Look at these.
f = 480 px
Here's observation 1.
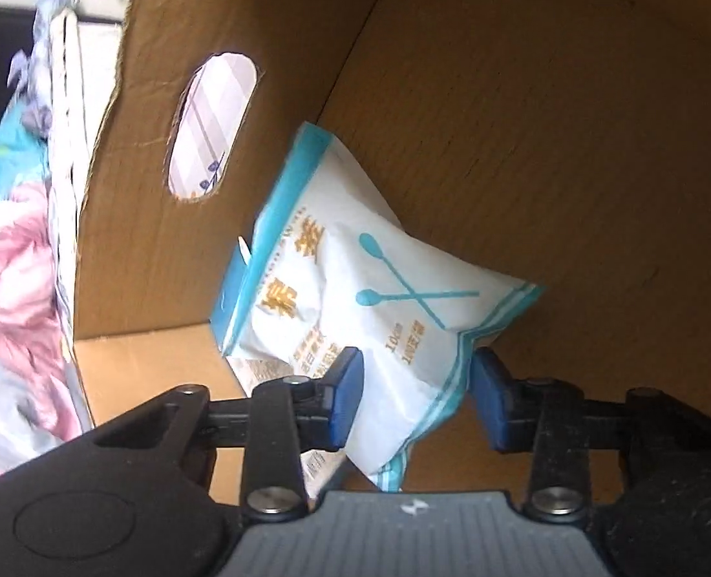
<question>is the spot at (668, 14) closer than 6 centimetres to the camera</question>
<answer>no</answer>
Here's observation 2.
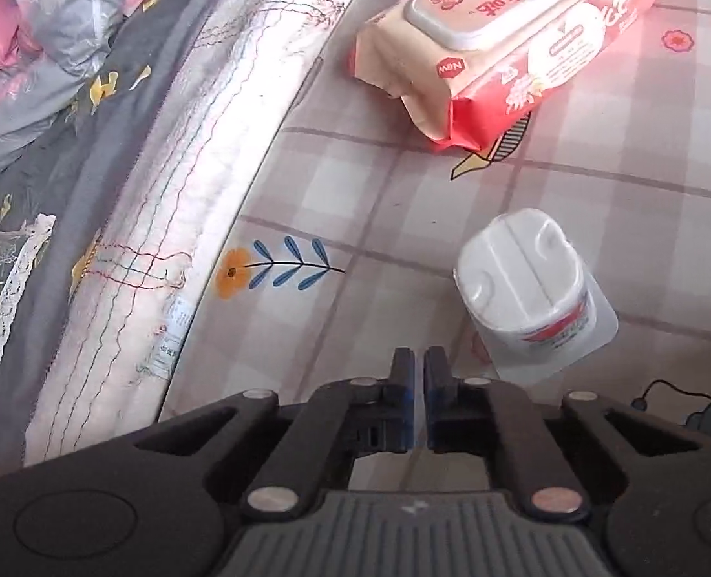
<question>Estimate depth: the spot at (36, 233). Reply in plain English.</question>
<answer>The z-distance from the camera to the spot at (36, 233) is 45.7 centimetres.</answer>
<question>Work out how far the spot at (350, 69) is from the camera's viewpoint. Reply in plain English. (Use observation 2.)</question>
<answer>The range from the camera to the spot at (350, 69) is 30.7 centimetres.</answer>
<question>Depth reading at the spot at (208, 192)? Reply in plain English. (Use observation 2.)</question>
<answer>Seen from the camera, the spot at (208, 192) lies at a depth of 31.7 centimetres.</answer>
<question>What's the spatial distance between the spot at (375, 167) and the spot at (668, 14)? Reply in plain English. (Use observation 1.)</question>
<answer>The distance of the spot at (375, 167) from the spot at (668, 14) is about 12.8 centimetres.</answer>
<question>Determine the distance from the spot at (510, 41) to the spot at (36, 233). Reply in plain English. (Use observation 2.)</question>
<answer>From the spot at (510, 41) to the spot at (36, 233) it is 50.7 centimetres.</answer>
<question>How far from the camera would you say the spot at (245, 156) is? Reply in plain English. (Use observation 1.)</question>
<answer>In camera coordinates, the spot at (245, 156) has a depth of 22.2 centimetres.</answer>
